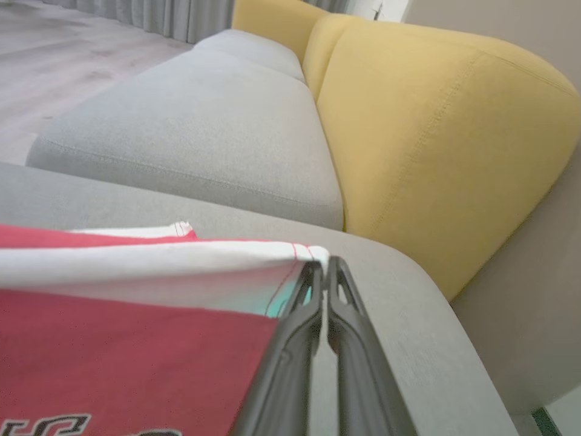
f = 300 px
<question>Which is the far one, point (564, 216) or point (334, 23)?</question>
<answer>point (334, 23)</answer>
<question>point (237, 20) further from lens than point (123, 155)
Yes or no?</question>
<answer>Yes</answer>
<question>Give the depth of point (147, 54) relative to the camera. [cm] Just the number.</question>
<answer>242.3</answer>
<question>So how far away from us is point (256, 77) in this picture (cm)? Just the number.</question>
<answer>111.0</answer>
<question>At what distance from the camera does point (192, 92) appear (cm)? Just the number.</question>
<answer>77.4</answer>
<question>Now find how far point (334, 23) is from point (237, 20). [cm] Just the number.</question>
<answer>121.1</answer>
